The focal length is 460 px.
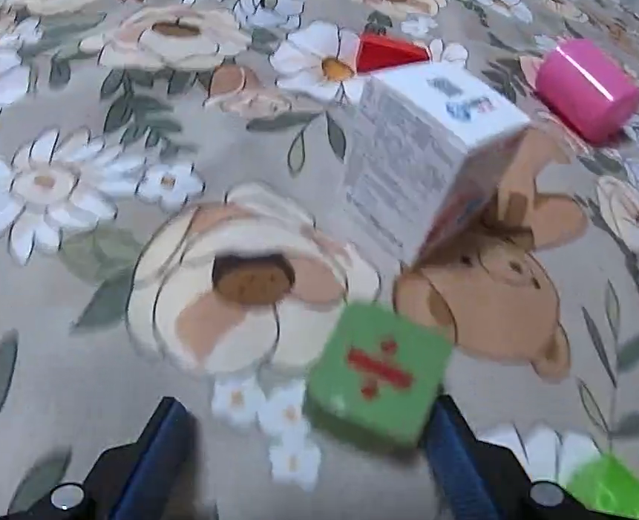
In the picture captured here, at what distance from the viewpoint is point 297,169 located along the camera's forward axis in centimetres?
17.2

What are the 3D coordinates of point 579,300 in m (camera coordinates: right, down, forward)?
(0.105, 0.015, 0.162)

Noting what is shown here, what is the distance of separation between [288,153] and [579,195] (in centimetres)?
14.6

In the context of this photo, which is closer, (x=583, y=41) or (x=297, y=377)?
(x=297, y=377)

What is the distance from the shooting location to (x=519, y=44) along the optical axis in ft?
1.024

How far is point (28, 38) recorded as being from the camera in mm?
199

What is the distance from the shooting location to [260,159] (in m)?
0.171

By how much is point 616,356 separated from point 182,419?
159 mm

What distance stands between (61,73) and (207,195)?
115 millimetres

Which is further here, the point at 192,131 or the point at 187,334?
the point at 192,131

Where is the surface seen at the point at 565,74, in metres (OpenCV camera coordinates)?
(0.153, -0.118, 0.237)

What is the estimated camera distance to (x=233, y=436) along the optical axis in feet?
0.357

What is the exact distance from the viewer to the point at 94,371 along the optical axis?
110 mm

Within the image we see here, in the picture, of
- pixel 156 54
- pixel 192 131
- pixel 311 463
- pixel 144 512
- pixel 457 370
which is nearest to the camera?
pixel 144 512

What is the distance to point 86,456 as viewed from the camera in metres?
0.096

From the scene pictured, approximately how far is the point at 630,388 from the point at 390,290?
106mm

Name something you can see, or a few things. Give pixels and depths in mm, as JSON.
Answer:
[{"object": "green cube", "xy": [375, 377], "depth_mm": 102}, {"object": "small red box", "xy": [386, 53], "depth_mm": 232}, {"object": "white carton", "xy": [423, 157], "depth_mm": 130}, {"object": "pink cup", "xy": [590, 91], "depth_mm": 228}, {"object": "flowered bedspread", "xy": [15, 180], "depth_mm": 143}]

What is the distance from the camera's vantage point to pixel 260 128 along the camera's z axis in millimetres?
182
